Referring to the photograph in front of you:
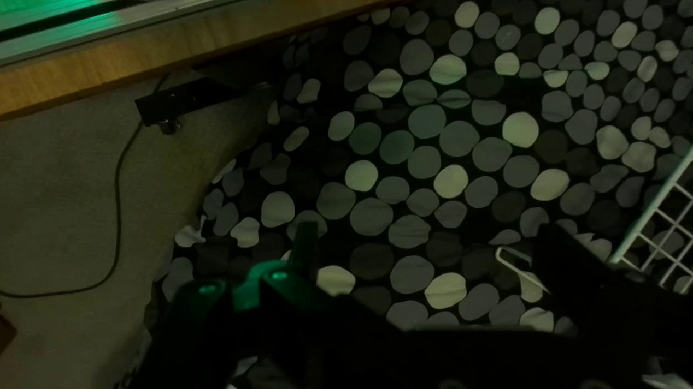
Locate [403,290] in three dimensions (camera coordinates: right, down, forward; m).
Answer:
(0.072, 0.121, 0.502)

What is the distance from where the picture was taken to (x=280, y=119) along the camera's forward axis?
58.1 cm

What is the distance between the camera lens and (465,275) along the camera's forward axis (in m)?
0.51

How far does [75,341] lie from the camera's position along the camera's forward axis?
133.5 cm

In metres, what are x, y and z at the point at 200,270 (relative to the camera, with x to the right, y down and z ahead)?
(-0.224, 0.116, 0.615)

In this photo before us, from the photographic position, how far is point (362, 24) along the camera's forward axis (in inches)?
18.94

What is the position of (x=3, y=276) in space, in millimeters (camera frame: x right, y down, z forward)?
(-1073, 258, 1260)

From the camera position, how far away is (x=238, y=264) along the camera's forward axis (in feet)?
1.88

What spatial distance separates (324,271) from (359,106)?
209mm

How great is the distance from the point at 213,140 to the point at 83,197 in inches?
16.99

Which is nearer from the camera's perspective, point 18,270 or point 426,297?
point 426,297

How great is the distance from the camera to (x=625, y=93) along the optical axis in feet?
1.59

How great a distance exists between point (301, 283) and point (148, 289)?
1403mm

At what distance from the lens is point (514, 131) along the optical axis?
47.4 cm

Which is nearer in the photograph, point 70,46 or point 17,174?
point 70,46

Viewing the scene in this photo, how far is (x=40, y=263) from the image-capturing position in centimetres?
126.5

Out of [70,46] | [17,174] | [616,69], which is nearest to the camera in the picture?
[70,46]

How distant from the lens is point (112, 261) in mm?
1291

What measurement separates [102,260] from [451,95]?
1261 millimetres

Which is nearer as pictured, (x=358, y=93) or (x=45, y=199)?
(x=358, y=93)

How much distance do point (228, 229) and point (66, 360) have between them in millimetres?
1177

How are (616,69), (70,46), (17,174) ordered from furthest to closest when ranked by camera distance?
(17,174), (616,69), (70,46)

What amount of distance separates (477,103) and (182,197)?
1056 mm
